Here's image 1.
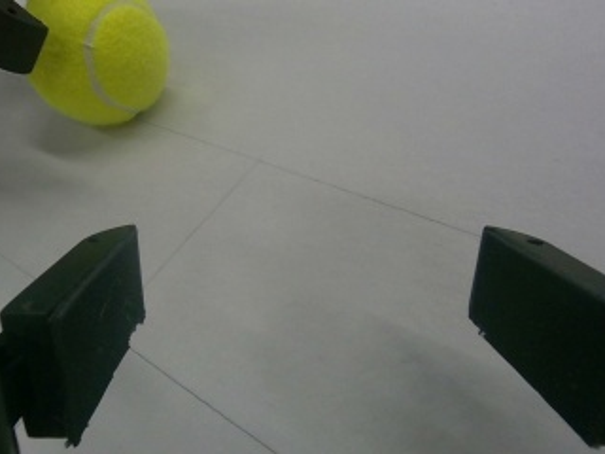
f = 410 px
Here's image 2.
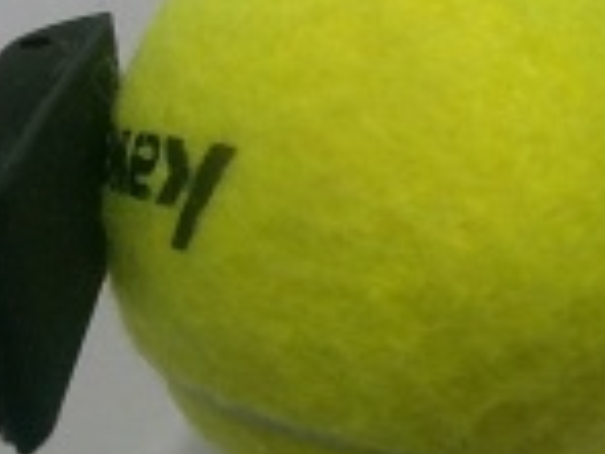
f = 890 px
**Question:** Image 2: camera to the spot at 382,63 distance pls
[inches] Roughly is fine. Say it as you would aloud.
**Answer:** Three inches.

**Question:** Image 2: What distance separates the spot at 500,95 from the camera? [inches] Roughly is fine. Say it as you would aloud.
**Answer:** Three inches.

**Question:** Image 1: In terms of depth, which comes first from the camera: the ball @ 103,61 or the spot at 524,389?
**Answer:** The spot at 524,389.

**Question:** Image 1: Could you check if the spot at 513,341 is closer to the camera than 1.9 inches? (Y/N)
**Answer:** N.

